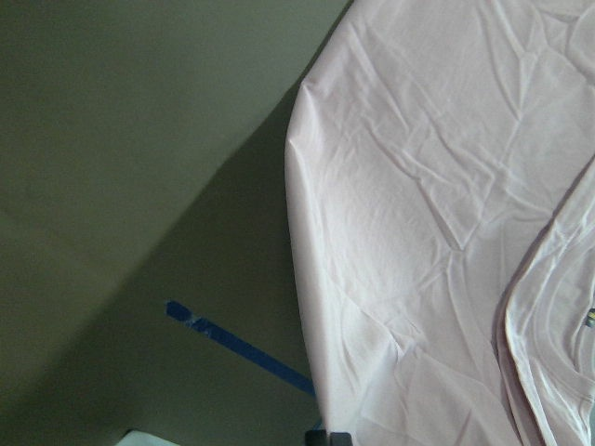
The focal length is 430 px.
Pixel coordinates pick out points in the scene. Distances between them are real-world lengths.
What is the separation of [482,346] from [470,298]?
0.158 feet

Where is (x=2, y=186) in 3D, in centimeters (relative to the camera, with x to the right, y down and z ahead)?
(-17.0, -2.3, 24.8)

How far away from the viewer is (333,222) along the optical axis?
1.038 feet

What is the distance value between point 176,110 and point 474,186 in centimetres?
23.9

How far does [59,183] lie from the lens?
0.846 ft

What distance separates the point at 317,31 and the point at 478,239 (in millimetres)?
212

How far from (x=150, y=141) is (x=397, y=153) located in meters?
0.18

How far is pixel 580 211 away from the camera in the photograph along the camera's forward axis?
0.40 meters

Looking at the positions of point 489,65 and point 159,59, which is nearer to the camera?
point 159,59

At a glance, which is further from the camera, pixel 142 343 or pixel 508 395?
pixel 508 395

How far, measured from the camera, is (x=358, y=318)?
0.33 metres

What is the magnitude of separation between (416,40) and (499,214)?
0.16 metres

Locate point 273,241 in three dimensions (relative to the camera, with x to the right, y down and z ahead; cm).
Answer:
(-1.7, 1.1, 30.7)

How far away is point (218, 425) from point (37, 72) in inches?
10.24

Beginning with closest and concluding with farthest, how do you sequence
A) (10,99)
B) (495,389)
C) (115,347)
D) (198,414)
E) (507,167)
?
(10,99) → (115,347) → (198,414) → (507,167) → (495,389)

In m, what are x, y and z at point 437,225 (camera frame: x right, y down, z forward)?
(0.112, 0.000, 0.348)

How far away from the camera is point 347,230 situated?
0.32 meters

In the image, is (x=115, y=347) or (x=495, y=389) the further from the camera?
(x=495, y=389)

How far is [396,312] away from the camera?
35.0 cm

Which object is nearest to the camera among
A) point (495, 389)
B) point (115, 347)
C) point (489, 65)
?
point (115, 347)

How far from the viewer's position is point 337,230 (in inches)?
12.54

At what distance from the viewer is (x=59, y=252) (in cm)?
26.4

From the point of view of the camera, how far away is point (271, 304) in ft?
1.03
